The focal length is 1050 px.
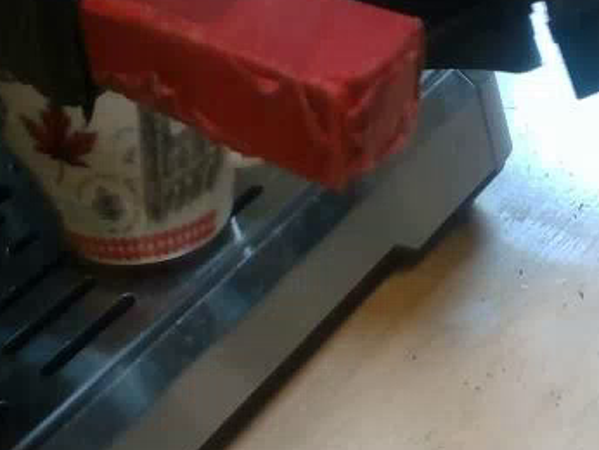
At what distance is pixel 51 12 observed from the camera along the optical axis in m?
0.151

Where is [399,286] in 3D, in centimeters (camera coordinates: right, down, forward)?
(3.6, 2.2, 37.4)

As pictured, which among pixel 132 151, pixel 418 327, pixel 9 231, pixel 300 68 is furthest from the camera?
pixel 418 327

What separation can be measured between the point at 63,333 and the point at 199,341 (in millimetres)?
38

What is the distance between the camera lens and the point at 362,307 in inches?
14.43

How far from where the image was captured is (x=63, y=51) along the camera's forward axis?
154mm

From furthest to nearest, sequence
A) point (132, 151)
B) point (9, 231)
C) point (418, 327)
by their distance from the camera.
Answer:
point (418, 327), point (9, 231), point (132, 151)

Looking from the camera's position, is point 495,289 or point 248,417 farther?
point 495,289

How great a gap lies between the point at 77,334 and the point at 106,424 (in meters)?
0.030

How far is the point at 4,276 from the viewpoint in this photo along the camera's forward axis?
0.309 metres

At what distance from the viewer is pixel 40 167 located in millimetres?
276

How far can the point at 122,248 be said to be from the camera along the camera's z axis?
296mm

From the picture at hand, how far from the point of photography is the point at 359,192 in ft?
1.105

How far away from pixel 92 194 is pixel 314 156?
15.3cm

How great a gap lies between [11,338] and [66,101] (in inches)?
5.75

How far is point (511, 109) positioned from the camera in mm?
453

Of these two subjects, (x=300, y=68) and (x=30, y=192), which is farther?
(x=30, y=192)

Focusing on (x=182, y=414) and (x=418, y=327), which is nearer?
(x=182, y=414)

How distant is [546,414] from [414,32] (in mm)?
213

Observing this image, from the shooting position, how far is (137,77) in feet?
0.492

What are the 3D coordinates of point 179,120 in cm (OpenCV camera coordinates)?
(-1.7, -1.5, 15.0)

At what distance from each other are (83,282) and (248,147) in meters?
0.174

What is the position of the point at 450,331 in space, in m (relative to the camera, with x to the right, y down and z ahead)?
(0.051, 0.036, 0.354)
